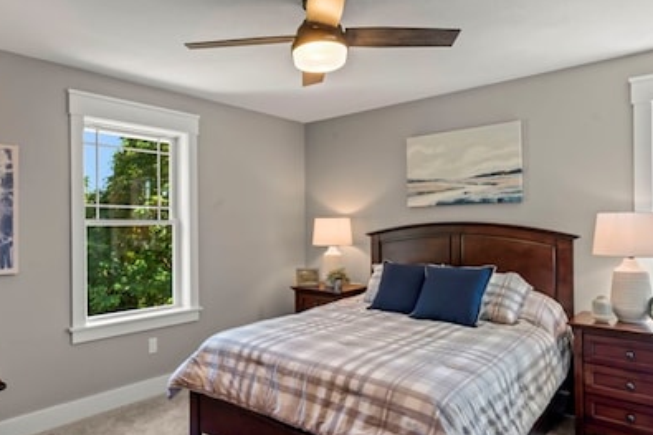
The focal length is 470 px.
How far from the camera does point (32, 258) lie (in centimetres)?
292

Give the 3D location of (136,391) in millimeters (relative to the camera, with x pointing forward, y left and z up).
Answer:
(3503, 1472, -1337)

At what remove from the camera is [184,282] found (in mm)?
3971

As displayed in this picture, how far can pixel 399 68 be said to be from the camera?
3.48 meters

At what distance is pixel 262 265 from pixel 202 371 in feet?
6.73

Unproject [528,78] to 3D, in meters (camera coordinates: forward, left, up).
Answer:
(3.84, -1.51, 1.06)

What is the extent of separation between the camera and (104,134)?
3.45m

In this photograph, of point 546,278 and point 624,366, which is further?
point 546,278

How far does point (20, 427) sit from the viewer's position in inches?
111

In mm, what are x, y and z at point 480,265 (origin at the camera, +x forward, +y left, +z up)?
(3966, -1192, -380)

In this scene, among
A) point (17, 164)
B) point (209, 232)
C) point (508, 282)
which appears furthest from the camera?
point (209, 232)

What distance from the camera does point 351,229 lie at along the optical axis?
15.4ft

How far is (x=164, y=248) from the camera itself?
389 centimetres

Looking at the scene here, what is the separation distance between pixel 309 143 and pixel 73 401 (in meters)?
3.30

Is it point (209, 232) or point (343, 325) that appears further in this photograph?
point (209, 232)

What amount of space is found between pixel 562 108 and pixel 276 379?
2.85 metres

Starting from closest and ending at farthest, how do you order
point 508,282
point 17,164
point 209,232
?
point 17,164
point 508,282
point 209,232

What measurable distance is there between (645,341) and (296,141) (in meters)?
3.37

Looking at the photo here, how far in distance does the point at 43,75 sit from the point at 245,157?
1913 mm

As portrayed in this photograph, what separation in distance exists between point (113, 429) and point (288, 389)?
4.93 feet

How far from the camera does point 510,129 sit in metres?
3.90

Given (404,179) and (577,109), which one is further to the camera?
(404,179)

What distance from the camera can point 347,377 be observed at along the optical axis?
218 centimetres
